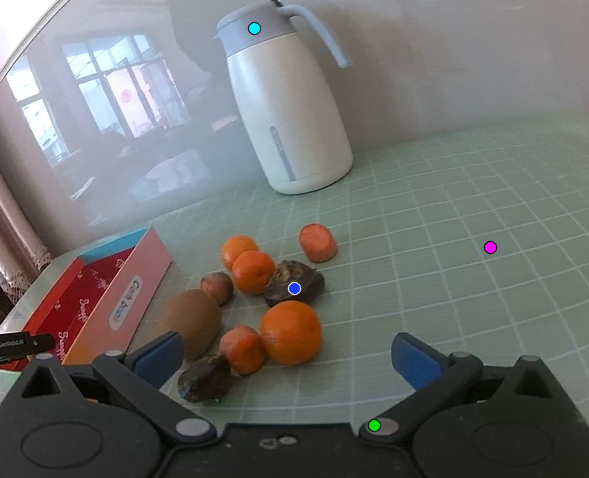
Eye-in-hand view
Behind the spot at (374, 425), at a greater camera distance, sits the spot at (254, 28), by 26.4 centimetres.
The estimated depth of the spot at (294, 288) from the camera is 23.6 centimetres.
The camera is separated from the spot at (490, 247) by 22.4 centimetres.
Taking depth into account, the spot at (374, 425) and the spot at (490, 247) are 22.3 centimetres apart.
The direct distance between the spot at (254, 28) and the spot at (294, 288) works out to 30.3 centimetres.
